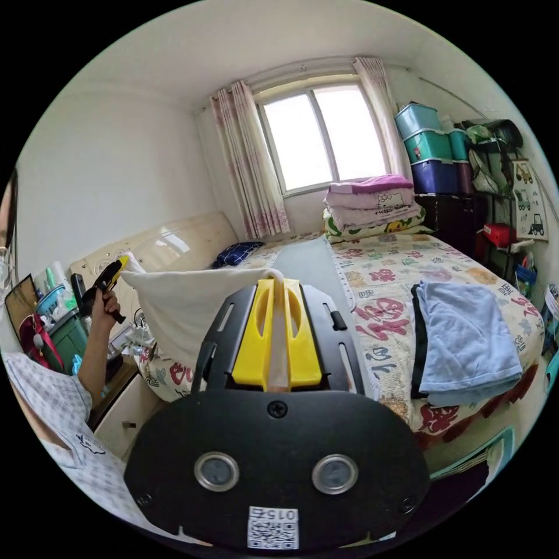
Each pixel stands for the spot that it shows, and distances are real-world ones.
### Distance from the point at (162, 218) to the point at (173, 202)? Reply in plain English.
The point at (173, 202) and the point at (162, 218) are 0.36 m apart.

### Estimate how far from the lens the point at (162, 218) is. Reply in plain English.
The distance from the camera to the point at (162, 218) is 1.74 m.

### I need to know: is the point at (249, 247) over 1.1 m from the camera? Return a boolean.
True

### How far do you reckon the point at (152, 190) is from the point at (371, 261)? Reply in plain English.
The vector from the point at (152, 190) to the point at (371, 261) has a length of 2.66 m.

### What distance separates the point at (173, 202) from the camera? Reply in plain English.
From where the picture was taken, the point at (173, 202) is about 1.91 m away.

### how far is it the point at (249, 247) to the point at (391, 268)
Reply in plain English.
Between the point at (249, 247) and the point at (391, 268), the distance is 2.13 m.

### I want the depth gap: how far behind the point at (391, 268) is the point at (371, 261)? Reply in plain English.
With the point at (391, 268) set to zero depth, the point at (371, 261) sits at 0.20 m.

